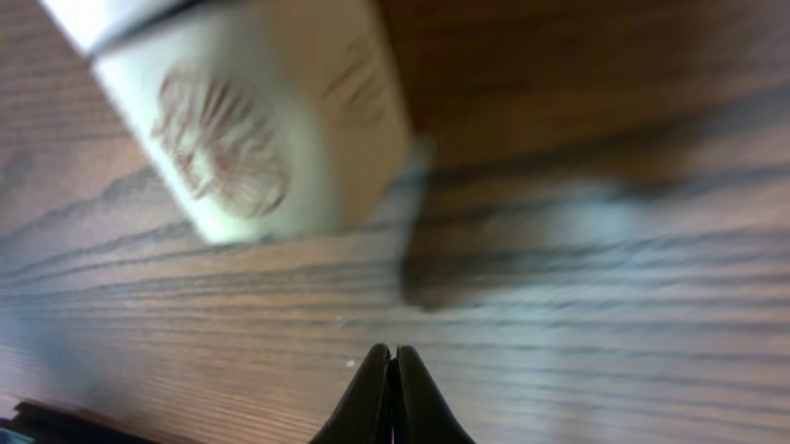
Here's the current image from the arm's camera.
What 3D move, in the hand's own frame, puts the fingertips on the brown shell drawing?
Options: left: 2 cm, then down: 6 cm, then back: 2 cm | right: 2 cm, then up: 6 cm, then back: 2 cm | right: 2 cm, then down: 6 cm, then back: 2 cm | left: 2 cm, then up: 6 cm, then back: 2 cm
left: 2 cm, then up: 6 cm, then back: 2 cm
